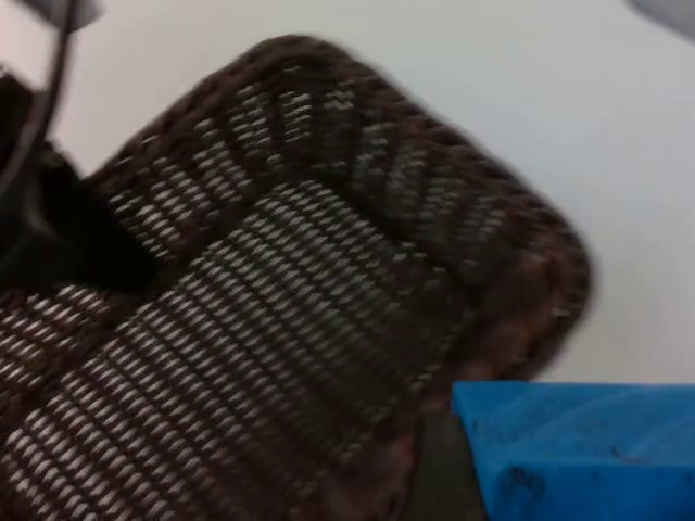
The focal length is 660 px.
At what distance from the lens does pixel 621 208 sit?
1.478ft

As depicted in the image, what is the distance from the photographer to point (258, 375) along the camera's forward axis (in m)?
0.426

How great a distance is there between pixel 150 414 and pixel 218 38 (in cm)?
31.5

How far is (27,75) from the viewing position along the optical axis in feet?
1.834

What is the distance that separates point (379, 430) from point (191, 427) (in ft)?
0.388

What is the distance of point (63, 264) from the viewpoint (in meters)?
0.267

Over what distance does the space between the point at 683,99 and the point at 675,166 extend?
0.194 ft

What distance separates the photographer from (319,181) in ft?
1.544

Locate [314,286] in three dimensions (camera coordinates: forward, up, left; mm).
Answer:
(446, -5, 22)

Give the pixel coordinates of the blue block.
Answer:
(586, 445)

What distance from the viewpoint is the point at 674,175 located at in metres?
0.457

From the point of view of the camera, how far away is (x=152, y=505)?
399mm

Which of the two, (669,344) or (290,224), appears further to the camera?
(290,224)

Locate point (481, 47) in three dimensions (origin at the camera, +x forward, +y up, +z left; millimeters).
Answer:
(520, 181, -105)

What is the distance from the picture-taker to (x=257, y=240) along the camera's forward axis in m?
0.464

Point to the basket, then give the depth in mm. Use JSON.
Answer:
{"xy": [294, 294], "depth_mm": 445}

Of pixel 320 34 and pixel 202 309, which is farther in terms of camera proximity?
pixel 320 34

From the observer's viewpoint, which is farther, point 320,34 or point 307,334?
point 320,34

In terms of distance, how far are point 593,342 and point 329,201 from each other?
0.651 ft
